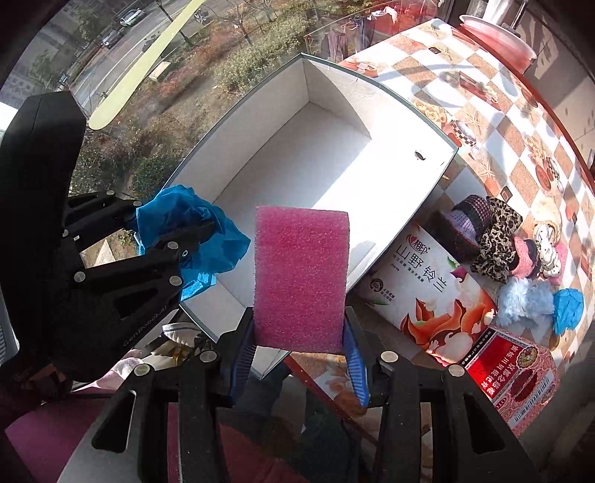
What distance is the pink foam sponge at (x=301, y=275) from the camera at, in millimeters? 103 mm or so.
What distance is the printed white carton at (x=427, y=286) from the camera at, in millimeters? 192 mm or so.
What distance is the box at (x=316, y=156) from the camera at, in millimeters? 279 mm or so.
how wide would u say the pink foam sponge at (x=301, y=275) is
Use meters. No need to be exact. It's about 0.04 m across.
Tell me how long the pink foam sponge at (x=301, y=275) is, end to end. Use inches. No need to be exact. Somewhere around 3 in.
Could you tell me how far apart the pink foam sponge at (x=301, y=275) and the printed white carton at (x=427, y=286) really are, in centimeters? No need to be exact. approx 15 cm
